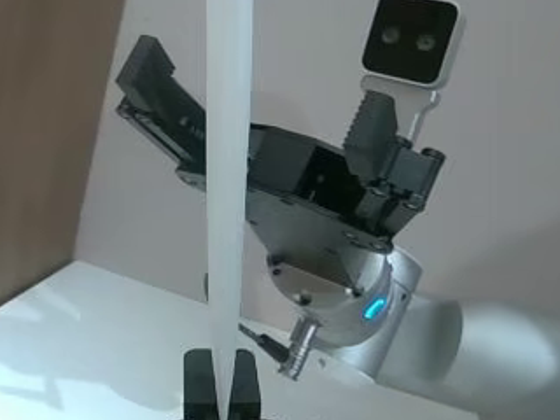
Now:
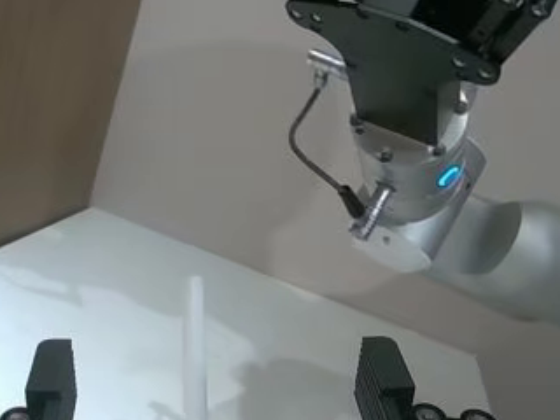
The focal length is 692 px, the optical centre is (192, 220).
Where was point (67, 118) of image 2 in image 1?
[46, 178]
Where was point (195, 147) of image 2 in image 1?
[178, 196]
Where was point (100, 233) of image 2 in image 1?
[86, 289]
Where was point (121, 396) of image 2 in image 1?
out of view
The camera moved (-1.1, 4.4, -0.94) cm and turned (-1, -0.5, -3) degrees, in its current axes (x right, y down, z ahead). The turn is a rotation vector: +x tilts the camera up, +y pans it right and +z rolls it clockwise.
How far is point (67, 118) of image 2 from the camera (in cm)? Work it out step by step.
Match in image 1: (46, 178)
Lens distortion: small
Corrected for the turn = (46, 178) rotated by (1, 0.5, 3) degrees = (55, 159)
Shift in y = 159 − 118 = 41 px
Pixels from centre = 159 − 220 = -61 px
Depth = (focal length × move down − pixels from centre × move ahead) ÷ shift = (692 × 4.4 − (-61) × (-0.94)) ÷ 41 = (3044.8 − 57.34) ÷ 41 = 2987.46 ÷ 41 = 72.9 cm
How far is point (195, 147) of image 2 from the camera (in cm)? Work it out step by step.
Match in image 1: (178, 196)
Lens distortion: small
Corrected for the turn = (178, 196) rotated by (1, 0.5, 3) degrees = (186, 183)
Shift in y = 183 − 147 = 36 px
Pixels from centre = 183 − 220 = -37 px
Depth = (focal length × move down − pixels from centre × move ahead) ÷ shift = (692 × 4.4 − (-37) × (-0.94)) ÷ 36 = (3044.8 − 34.78) ÷ 36 = 3010.02 ÷ 36 = 83.6 cm
